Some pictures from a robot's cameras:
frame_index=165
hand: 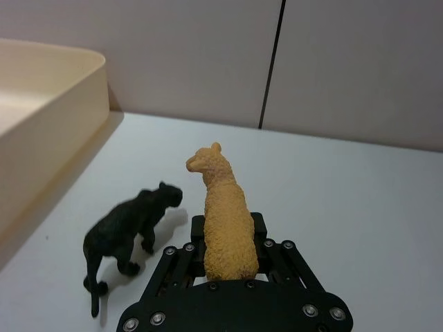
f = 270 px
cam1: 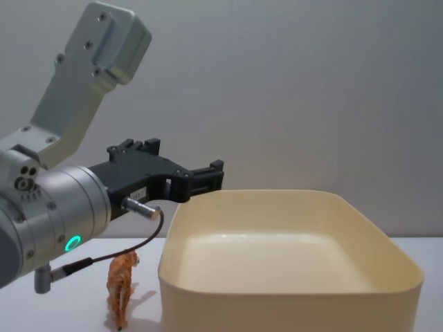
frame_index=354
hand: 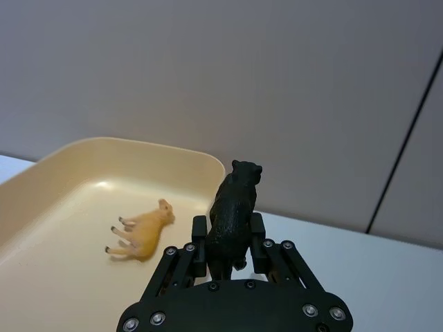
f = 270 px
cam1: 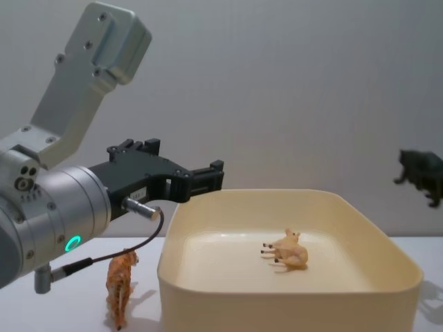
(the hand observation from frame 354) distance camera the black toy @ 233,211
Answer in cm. ~15.6 centimetres
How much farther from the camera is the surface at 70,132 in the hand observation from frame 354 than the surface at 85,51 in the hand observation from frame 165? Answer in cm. 9.9 centimetres
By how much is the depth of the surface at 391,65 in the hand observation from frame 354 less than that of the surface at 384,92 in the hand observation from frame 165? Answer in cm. 7.9 centimetres
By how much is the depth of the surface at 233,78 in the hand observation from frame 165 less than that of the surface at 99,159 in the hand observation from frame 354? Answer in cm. 8.0 centimetres
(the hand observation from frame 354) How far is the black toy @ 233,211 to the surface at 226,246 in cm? ~2.0 centimetres
